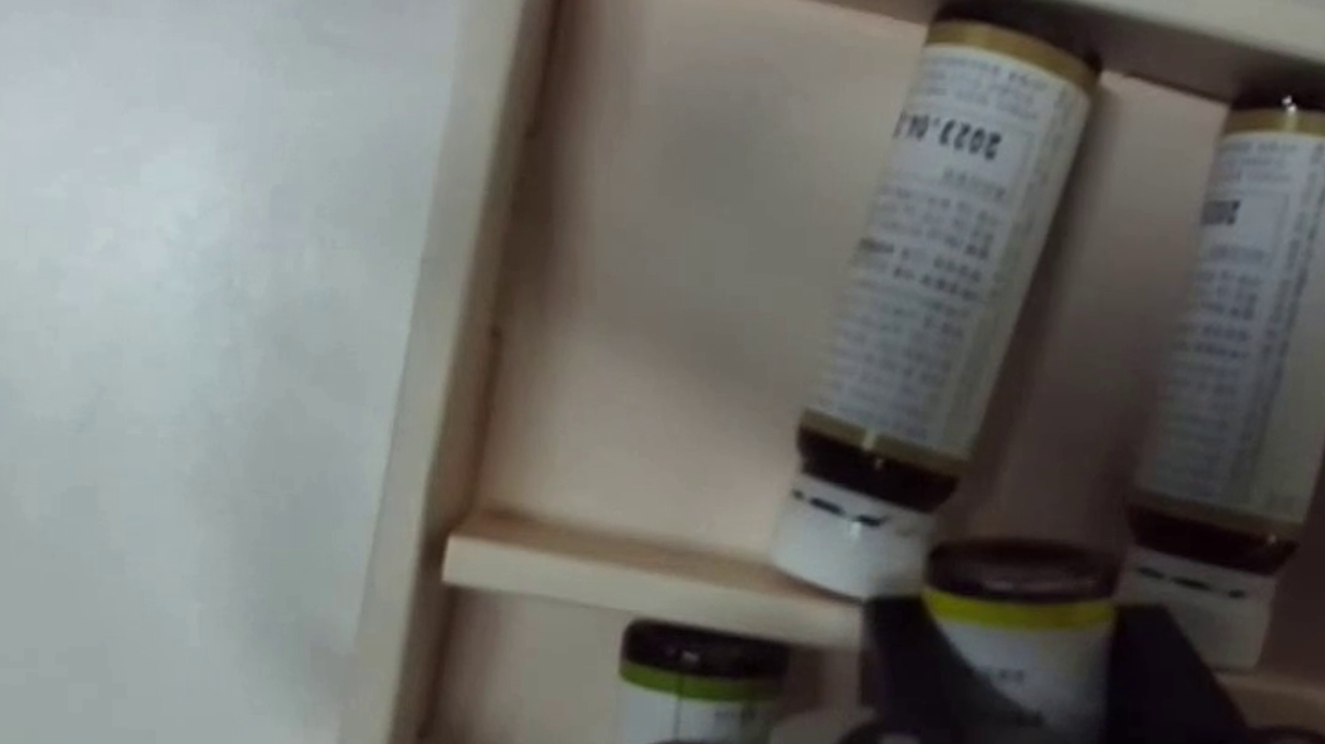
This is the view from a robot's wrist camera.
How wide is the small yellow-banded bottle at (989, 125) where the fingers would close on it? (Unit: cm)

around 2.3 cm

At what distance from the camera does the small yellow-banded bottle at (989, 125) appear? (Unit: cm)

around 17.0 cm

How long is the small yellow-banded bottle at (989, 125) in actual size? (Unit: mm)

around 79 mm

